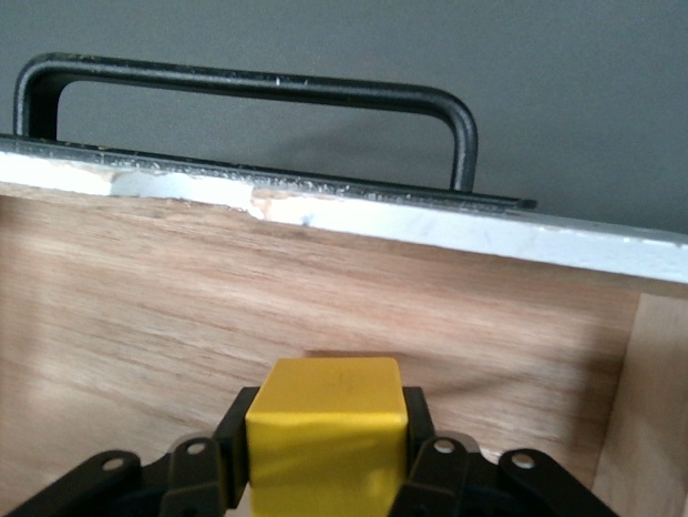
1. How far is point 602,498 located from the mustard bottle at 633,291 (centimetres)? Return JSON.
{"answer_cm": null}
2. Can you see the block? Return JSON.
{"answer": true}
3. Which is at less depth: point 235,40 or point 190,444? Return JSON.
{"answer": "point 190,444"}
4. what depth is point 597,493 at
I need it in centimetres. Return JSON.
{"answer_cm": 17.2}
